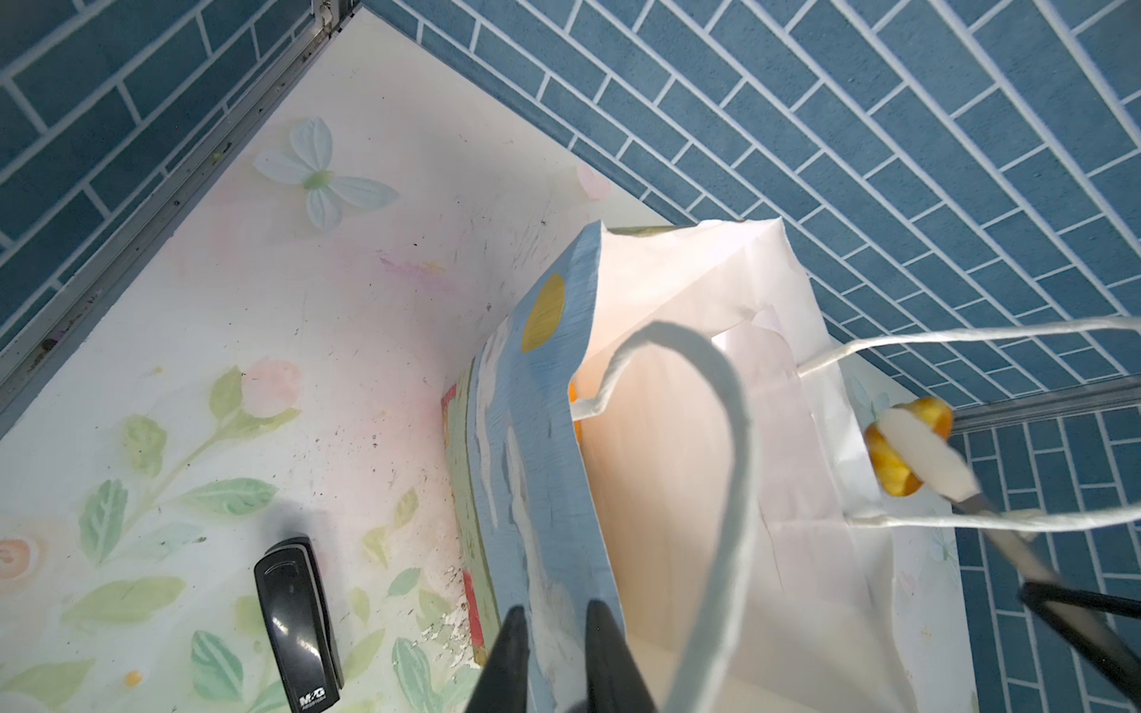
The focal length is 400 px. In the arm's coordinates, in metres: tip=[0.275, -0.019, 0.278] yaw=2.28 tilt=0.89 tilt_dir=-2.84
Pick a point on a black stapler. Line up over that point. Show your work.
Black stapler: pixel (290, 595)
Spot straight below the gripper: (548, 621)
Error right in the picture ~ -0.071 m
Error up in the picture ~ -0.015 m (as if seen from straight overhead; perspective puts the point's pixel above the landing spot)
Picture right, in the arm's axes = (cos(yaw), sin(yaw)) = (cos(2.28), sin(2.28)) = (-0.651, 0.759)
Picture up, in the arm's axes = (-sin(yaw), cos(yaw)) = (-0.759, -0.651)
Move = error right * picture right + error up * picture up = -0.071 * (-0.651, 0.759) + (-0.015) * (-0.759, -0.651) = (0.058, -0.044) m
Target = tip + move = (0.275, -0.019) + (0.058, -0.044) = (0.333, -0.063) m
Distance to move = sqrt(0.058**2 + (-0.044)**2) = 0.073 m
Lined up to begin with (within 0.02 m)? 0.073 >= 0.02, so no
